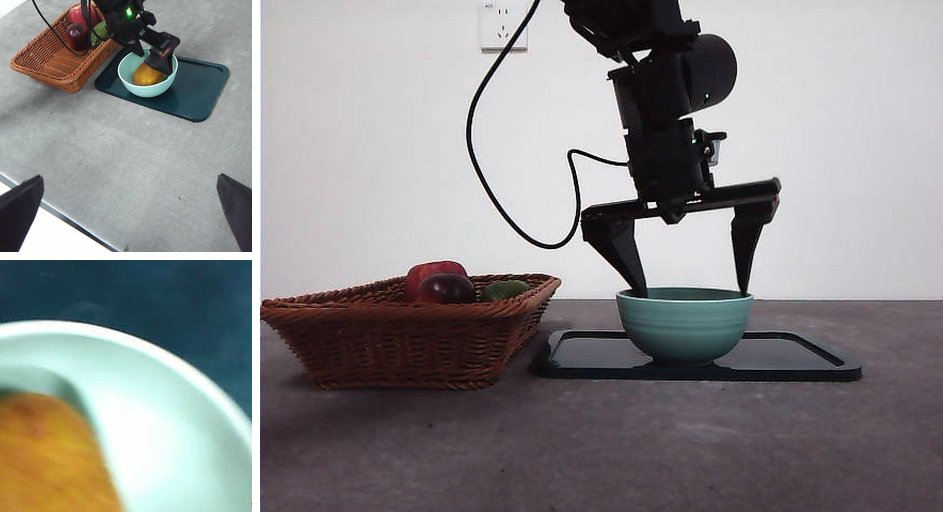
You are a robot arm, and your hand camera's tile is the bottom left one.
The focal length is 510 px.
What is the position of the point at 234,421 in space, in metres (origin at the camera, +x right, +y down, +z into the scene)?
(0.029, 0.009, 0.142)

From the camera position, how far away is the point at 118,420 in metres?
0.166

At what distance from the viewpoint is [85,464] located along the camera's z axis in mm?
146

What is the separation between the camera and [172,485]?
6.78 inches

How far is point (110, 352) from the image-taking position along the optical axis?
14.0 cm

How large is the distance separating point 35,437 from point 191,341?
0.252 ft

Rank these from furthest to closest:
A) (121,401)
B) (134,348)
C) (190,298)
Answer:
(190,298)
(121,401)
(134,348)

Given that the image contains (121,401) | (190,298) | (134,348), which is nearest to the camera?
(134,348)

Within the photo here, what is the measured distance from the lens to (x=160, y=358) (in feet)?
0.446

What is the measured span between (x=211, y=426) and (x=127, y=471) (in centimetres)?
4.6

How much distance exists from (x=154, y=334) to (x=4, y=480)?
82mm

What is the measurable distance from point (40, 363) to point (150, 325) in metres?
0.054

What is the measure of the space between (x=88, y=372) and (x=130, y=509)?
5.4cm

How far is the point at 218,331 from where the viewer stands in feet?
0.629

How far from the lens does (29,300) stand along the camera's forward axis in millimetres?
178

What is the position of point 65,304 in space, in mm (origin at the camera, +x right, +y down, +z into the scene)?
(-21, -29, 181)

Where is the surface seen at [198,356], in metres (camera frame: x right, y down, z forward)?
(0.026, -0.011, 0.190)

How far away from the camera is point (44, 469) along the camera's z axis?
13.7 centimetres

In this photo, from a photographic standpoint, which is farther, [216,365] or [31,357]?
[216,365]

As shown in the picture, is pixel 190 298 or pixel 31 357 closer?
pixel 31 357

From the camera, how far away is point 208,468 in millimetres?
159

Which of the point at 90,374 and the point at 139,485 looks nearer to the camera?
the point at 90,374

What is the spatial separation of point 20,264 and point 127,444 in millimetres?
73
